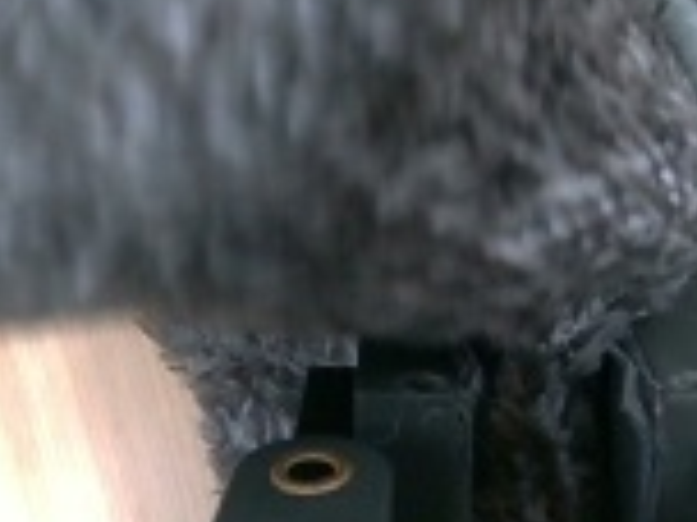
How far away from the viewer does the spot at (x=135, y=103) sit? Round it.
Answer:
about 7 cm
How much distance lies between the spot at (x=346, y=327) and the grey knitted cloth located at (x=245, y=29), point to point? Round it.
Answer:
about 3 cm
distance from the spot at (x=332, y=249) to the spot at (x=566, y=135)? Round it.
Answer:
about 2 cm
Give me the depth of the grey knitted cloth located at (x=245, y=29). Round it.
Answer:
about 6 cm
